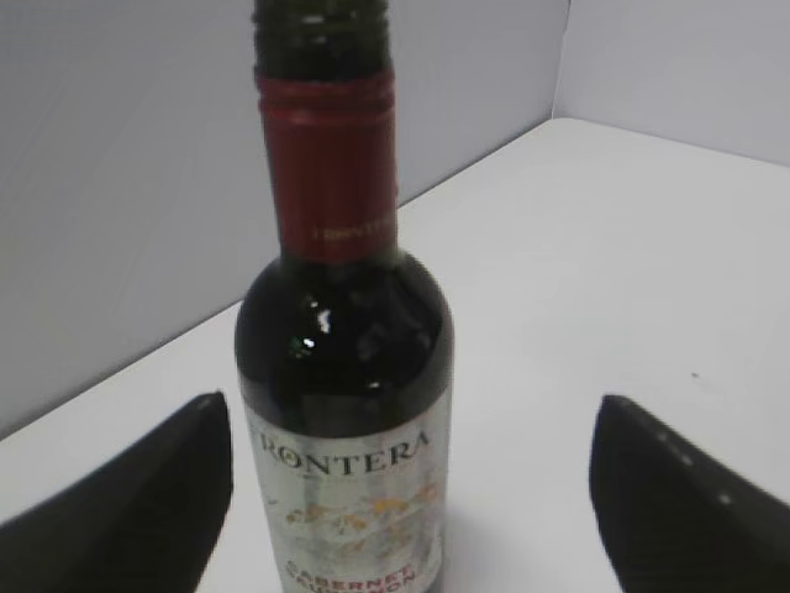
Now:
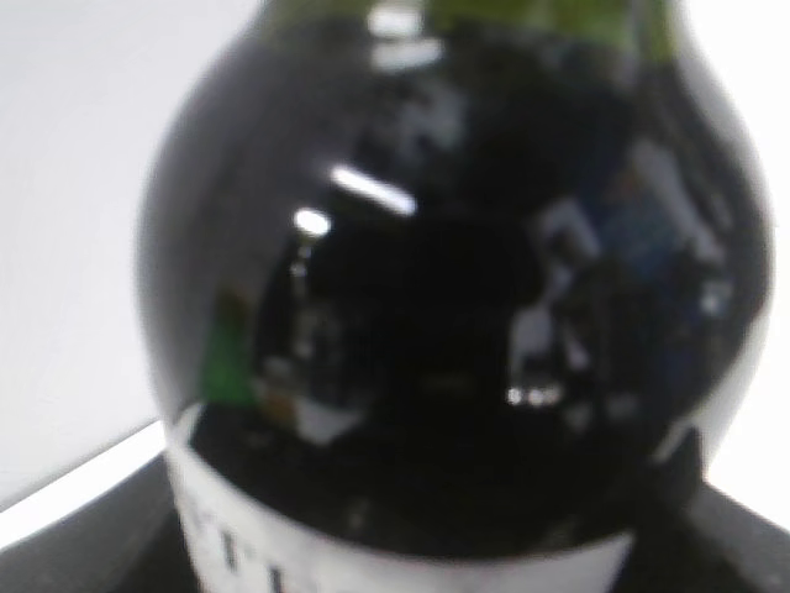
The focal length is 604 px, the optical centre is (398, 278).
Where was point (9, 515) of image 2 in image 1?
[71, 405]
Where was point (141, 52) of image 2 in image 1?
out of view
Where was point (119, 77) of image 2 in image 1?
out of view
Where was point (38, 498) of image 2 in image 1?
[96, 390]
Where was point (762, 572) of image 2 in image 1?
on the gripper
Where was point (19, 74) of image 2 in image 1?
out of view
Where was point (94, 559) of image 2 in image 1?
on the gripper
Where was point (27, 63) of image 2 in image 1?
out of view
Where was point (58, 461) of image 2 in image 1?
[111, 358]
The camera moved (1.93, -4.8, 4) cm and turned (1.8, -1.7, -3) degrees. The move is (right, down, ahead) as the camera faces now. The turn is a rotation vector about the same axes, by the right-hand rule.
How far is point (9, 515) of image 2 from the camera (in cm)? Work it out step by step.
Match in image 1: (71, 405)
Lens distortion: small
Without the rotation = (71, 405) rotated by (-1.8, 1.7, 3) degrees = (85, 406)
Parallax in y = 406 - 515 = -109 px
Pixels from centre = 406 - 278 = 128 px
Depth = (focal length × move down - pixels from centre × move ahead) / parallax = (604 × (-4.8) - 128 × 4) / (-109) = (-2899.2 - 512) / (-109) = -3411.2 / (-109) = 31.3 cm
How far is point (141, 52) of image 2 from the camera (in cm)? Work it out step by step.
Match in image 1: out of view, so can't triangulate
Estimated depth ≈ 26.9 cm
